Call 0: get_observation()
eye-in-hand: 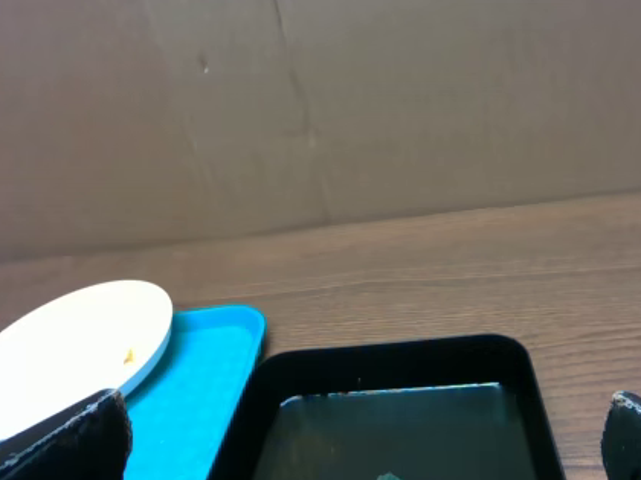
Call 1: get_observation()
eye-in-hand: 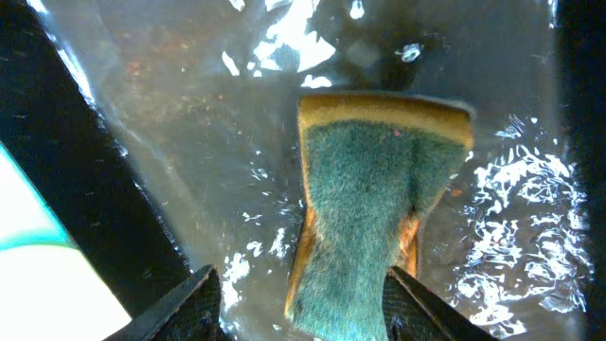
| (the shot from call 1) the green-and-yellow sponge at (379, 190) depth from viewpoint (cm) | 11.0 |
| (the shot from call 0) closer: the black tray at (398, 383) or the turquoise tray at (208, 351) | black tray |
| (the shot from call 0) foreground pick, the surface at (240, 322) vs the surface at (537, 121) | surface at (240, 322) |
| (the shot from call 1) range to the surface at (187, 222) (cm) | 15.0 |
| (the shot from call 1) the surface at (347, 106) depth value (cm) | 10.6 |
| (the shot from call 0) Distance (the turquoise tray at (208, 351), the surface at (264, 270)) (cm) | 14.8 |
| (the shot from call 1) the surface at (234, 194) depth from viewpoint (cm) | 13.8 |
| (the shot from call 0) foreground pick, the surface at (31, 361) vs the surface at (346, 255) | surface at (31, 361) |
